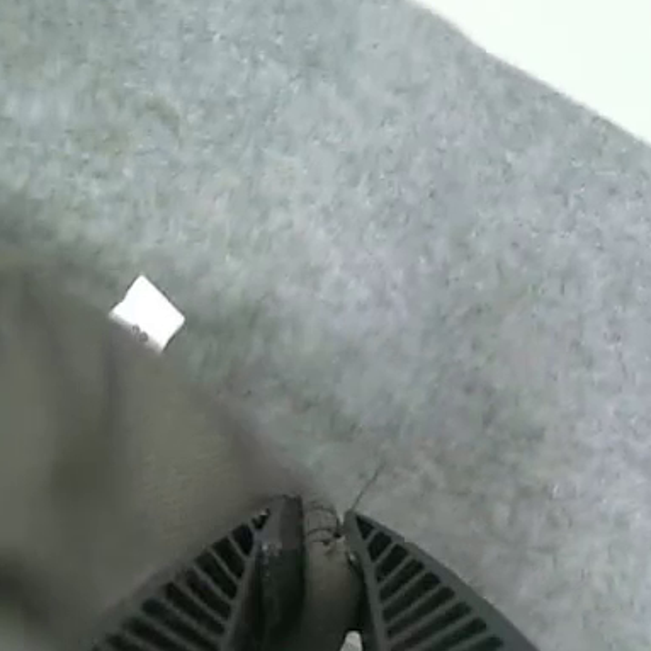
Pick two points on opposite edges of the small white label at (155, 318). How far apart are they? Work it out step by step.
Actual size ≈ 1.9 cm
Endpoints: (124, 294), (175, 334)
Size in pixels = √((175 − 124)² + (334 − 294)²) = 65 px
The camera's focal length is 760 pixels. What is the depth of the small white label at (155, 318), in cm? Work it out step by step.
Depth = focal length × actual size / size in pixels = 760 × 1.9 / 65 = 22.2 cm
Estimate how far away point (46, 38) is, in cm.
23.6
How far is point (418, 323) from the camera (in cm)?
26.7
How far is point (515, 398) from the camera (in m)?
0.28
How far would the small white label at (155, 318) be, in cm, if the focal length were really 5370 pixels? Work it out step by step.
Depth = focal length × actual size / size in pixels = 5370 × 1.9 / 65 = 157.0 cm
